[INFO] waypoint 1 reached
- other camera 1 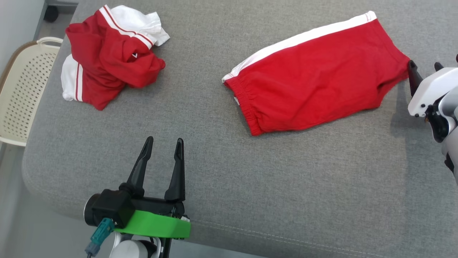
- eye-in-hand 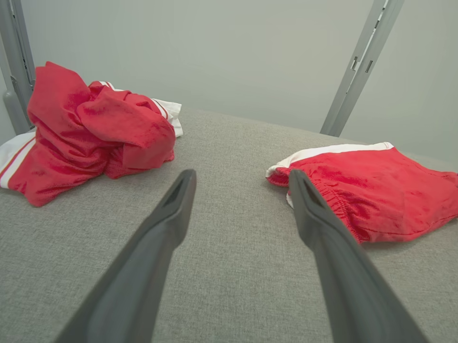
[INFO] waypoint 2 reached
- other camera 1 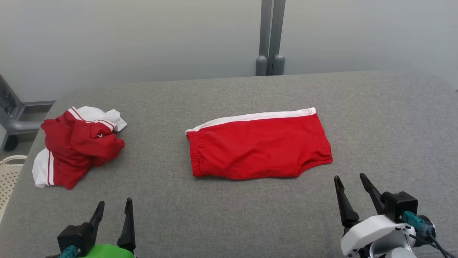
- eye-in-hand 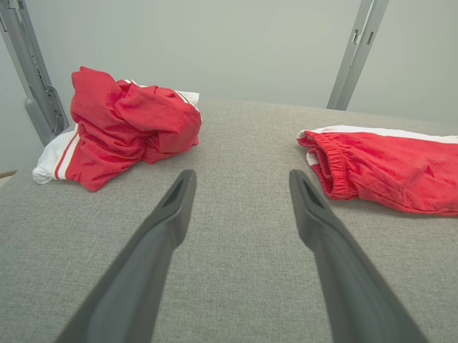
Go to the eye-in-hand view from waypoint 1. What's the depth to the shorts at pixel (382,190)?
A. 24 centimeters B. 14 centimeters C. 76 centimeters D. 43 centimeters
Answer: A
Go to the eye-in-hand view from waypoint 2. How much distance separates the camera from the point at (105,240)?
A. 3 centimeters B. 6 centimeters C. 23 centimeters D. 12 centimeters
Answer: C
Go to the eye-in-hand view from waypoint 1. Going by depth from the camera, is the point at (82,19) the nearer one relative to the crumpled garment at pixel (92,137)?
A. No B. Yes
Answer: A
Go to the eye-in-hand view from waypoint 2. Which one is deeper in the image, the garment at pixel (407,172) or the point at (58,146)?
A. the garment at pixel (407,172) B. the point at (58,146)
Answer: B
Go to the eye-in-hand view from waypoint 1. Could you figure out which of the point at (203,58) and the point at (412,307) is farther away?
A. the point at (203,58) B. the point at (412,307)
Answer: A
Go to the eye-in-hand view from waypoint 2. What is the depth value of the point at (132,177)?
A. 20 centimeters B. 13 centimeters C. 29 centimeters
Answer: C
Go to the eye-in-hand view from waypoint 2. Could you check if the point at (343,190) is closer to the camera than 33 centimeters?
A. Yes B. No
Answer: A
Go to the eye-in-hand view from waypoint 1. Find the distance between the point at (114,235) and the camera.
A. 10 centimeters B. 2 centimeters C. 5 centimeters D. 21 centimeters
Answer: D
